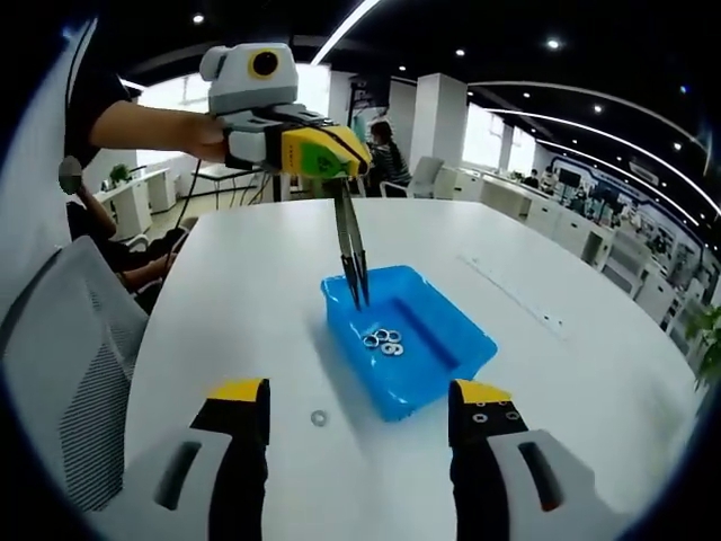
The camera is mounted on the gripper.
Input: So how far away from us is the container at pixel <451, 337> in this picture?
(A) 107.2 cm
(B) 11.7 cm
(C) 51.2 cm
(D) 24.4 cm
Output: D
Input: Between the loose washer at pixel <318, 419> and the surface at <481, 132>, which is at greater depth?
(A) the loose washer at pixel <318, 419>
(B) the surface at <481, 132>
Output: B
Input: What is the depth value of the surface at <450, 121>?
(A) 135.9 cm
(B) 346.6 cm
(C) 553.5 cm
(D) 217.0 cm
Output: B
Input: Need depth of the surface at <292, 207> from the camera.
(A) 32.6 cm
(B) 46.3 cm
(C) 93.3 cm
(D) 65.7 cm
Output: D
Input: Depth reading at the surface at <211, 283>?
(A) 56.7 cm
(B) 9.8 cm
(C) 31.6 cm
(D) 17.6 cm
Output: C
